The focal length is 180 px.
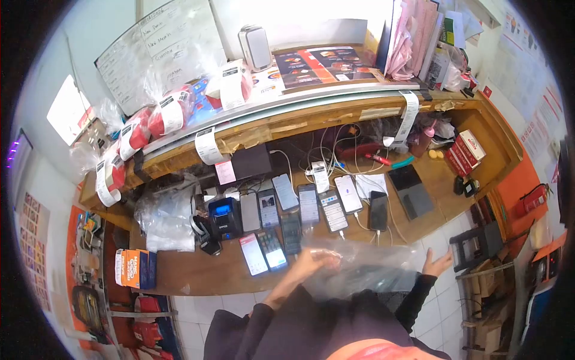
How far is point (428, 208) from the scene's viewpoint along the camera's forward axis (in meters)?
0.663

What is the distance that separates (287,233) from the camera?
685 mm

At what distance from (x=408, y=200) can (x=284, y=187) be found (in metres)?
0.559

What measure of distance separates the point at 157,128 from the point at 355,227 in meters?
0.756

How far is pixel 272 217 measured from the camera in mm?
720

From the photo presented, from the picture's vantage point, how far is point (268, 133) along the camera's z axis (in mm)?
449

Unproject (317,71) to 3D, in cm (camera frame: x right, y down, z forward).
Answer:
(8.0, -36.0, 52.2)

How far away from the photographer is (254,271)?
0.619 m

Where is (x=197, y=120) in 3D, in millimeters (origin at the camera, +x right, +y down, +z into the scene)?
(-283, -179, 466)

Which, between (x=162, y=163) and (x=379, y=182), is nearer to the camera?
(x=162, y=163)

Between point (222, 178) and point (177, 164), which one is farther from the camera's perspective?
point (222, 178)

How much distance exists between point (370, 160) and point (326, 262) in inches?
23.61

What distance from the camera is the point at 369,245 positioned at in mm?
622

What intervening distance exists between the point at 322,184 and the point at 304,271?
1.450ft

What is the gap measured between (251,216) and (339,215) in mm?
350

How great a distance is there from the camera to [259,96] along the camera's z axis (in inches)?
18.59

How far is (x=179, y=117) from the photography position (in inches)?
15.02

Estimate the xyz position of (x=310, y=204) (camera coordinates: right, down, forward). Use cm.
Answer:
(6.8, 9.1, 72.6)

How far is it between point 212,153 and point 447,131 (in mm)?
1049

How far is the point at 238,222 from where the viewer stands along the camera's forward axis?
2.311ft

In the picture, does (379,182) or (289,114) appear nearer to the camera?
(289,114)
